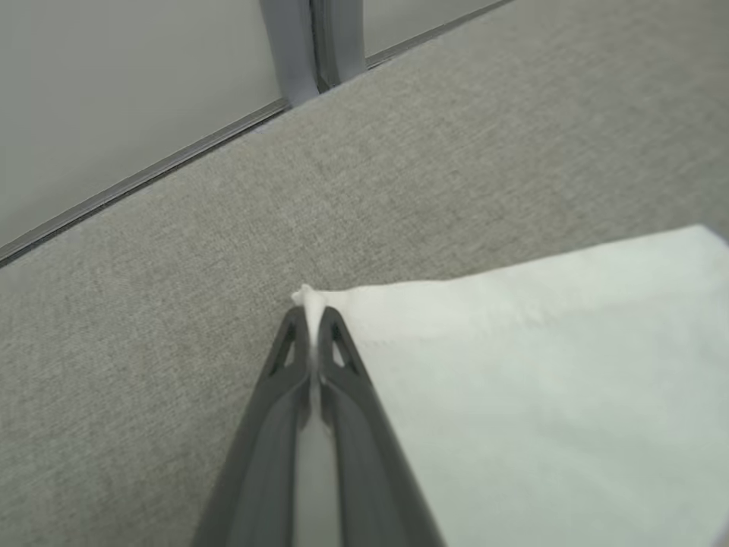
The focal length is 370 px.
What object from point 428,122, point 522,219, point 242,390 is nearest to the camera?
point 242,390

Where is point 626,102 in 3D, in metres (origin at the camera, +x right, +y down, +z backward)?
(0.099, -0.065, -0.150)

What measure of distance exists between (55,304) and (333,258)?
0.100 metres

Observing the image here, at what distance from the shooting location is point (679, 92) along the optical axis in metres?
0.152

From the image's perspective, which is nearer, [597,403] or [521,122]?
[597,403]

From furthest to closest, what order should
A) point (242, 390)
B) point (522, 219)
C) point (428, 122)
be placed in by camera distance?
point (428, 122) > point (522, 219) > point (242, 390)

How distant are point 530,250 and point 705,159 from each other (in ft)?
0.248

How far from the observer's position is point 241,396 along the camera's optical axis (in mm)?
104

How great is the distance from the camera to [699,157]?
13.9 cm

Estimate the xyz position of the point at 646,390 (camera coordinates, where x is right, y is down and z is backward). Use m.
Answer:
(0.077, 0.032, -0.107)

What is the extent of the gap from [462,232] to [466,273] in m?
0.015

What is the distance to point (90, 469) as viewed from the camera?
0.095 metres

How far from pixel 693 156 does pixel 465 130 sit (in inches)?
3.09

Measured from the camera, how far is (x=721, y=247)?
124mm

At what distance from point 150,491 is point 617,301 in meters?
0.147

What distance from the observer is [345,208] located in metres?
0.131

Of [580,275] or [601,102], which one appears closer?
[580,275]

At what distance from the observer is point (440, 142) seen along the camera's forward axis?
0.469ft

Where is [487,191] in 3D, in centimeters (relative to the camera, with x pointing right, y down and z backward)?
(4.2, -2.8, -13.2)

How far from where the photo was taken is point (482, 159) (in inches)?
5.46

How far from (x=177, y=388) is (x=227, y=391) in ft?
0.052

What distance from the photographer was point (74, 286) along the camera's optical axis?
0.120m
